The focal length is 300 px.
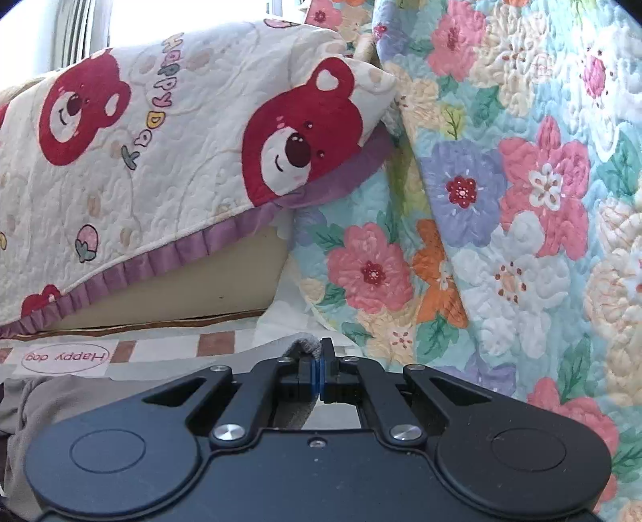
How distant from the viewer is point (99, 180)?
0.413 meters

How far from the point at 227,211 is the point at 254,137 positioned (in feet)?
0.407

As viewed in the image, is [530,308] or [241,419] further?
[530,308]

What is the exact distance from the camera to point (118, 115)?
14.93 inches

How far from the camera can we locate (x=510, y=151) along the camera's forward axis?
0.937 feet

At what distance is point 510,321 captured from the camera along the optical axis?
30.0 centimetres

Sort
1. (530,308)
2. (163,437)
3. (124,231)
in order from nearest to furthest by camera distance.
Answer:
(163,437) < (530,308) < (124,231)

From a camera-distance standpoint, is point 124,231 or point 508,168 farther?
point 124,231

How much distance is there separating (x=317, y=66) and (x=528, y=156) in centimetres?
33.2

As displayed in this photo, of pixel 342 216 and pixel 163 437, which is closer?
pixel 163 437

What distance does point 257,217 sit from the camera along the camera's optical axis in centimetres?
45.8

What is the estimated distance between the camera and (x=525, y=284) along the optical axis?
27.7 cm

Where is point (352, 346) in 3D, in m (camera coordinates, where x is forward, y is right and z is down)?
(0.454, 0.055, 0.104)

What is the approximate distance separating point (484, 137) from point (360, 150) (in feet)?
0.651

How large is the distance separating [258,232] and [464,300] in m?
0.355

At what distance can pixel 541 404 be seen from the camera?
216mm

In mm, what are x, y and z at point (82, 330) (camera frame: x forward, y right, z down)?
(516, -532, 117)

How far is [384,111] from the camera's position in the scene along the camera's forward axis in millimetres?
416

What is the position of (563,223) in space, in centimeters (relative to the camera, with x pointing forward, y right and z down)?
(22.0, 24.8, -5.6)

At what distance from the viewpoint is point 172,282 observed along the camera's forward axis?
520mm

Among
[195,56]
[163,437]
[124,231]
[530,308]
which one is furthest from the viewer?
[124,231]

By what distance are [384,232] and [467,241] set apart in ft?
0.480

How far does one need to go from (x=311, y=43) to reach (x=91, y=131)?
0.418m
